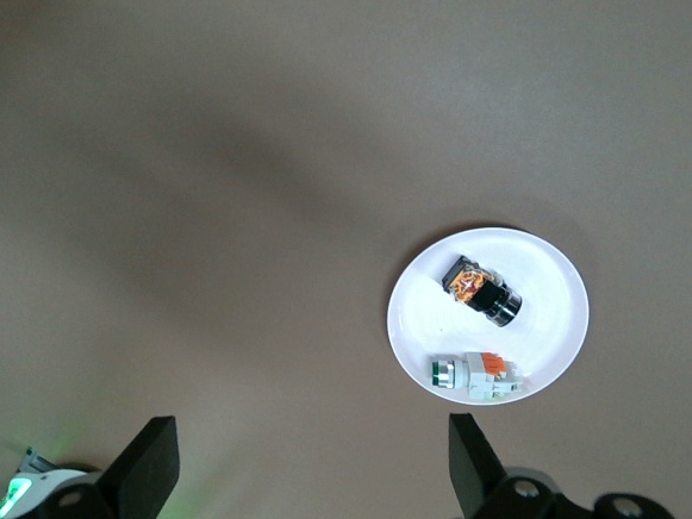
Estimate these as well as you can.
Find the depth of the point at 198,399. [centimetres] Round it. 52
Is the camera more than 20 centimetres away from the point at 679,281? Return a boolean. true
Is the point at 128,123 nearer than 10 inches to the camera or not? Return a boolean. false
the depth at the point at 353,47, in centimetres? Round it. 38
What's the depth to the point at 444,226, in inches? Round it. 17
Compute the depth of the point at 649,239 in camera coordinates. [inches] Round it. 16
